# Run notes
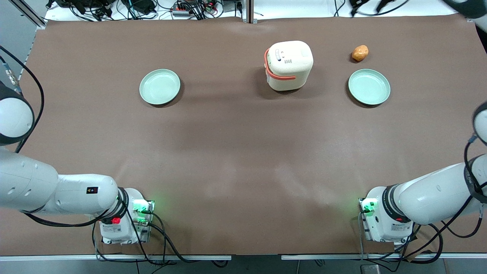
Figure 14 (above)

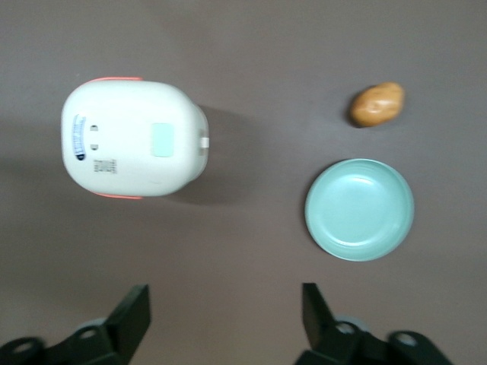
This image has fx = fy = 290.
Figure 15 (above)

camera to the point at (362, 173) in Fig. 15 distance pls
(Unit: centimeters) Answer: It's about 56.0 centimetres away.
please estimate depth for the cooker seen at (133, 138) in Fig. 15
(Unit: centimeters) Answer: I'd estimate 39.3 centimetres.
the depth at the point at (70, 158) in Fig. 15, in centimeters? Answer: Estimated at 40.2 centimetres.
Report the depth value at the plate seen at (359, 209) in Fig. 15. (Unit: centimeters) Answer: Its depth is about 57.2 centimetres.
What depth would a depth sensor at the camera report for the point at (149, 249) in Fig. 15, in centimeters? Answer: 60.5 centimetres, roughly.
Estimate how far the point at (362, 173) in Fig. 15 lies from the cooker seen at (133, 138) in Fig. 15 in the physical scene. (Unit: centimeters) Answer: About 41.2 centimetres.
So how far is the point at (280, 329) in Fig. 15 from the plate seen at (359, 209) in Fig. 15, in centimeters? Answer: I get 30.1 centimetres.
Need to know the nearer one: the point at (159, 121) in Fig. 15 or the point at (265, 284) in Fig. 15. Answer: The point at (159, 121) in Fig. 15 is the nearer one.
